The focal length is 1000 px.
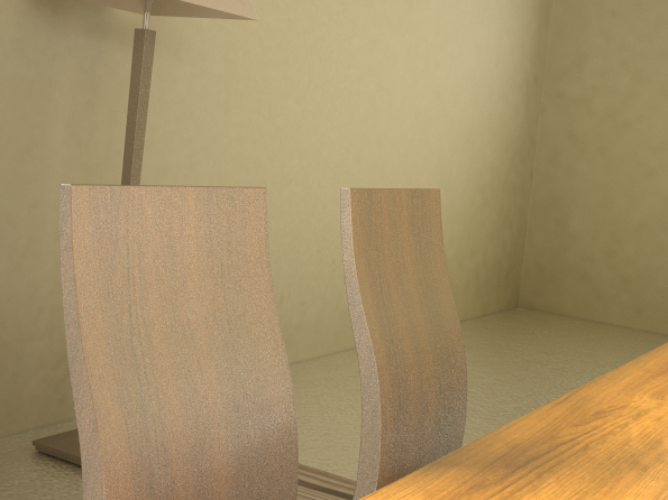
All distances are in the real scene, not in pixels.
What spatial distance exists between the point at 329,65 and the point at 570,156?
2.74m

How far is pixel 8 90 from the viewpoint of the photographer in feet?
10.4

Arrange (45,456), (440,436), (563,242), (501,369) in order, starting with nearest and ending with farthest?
(440,436), (45,456), (501,369), (563,242)

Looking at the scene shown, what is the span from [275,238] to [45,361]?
129 cm

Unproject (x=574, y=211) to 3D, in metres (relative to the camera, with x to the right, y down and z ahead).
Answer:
(1.66, -0.27, 6.78)

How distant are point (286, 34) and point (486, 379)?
1887 mm

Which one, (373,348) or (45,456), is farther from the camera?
(45,456)

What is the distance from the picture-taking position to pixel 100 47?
343 centimetres

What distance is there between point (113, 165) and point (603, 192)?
404 centimetres

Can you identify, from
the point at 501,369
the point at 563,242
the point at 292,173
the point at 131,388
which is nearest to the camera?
the point at 131,388

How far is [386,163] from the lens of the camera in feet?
17.0

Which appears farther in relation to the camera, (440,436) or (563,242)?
(563,242)

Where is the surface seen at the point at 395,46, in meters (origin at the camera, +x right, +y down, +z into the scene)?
(0.32, -1.05, 5.08)

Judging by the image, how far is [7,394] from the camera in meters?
3.36

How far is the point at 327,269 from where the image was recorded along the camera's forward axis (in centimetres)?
485

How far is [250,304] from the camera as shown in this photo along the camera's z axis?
136 cm

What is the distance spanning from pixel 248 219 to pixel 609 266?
18.6 feet

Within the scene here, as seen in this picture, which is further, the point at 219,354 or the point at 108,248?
the point at 219,354

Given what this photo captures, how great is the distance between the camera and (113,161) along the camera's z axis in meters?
3.57

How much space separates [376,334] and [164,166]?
7.66 feet

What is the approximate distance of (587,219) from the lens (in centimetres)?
673

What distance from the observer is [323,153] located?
4.67 m

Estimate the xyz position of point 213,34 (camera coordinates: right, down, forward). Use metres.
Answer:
(-0.47, -0.85, 3.90)
